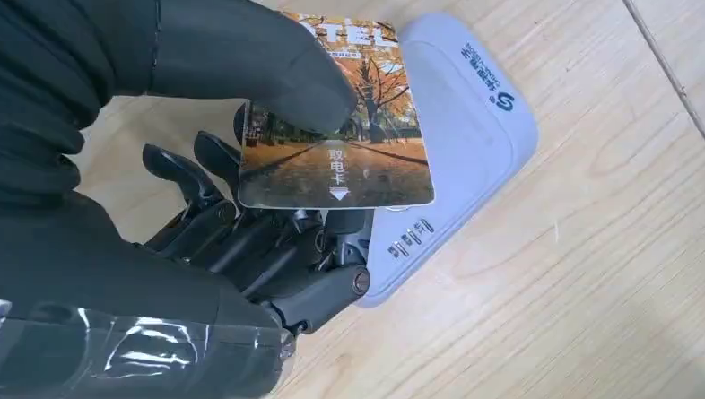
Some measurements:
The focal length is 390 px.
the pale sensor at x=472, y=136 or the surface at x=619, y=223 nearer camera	pale sensor at x=472, y=136
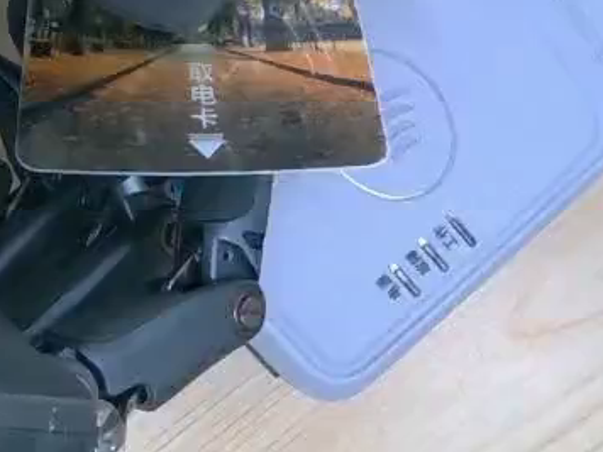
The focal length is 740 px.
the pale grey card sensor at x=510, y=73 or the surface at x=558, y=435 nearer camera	pale grey card sensor at x=510, y=73
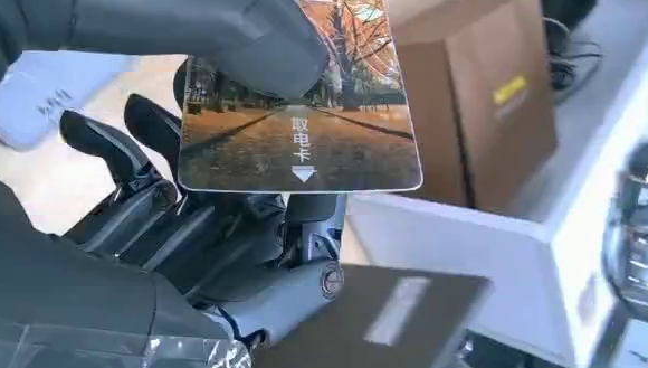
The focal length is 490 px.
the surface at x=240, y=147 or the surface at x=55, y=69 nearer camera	surface at x=240, y=147
